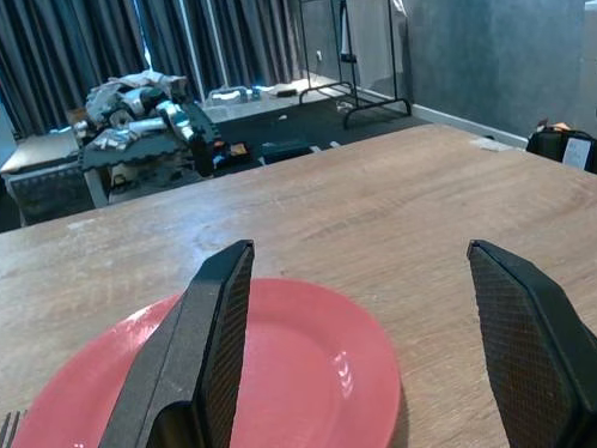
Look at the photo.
distance from the red plate at (284,380) to the surface at (321,351), in cm? Round it. Say it as you would aloud. -> Three centimetres
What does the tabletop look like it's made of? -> It looks like wood or a wood-effect laminate with a light brown grain.
Compared with the surface at (52,304), is the red plate at (284,380) closer to the camera? (yes/no) -> Yes
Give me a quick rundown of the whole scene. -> A gripper with two dark, textured fingers is over a wood-look table, with a reddish-pink plate below it and the tips of a fork at the lower left edge. Behind the table is a room with dark curtains, a grey wall, a black metal rack and a cluttered pile of equipment.
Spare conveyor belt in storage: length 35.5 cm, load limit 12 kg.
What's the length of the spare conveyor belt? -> 35.5 cm
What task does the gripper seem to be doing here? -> Probably handling or setting tableware
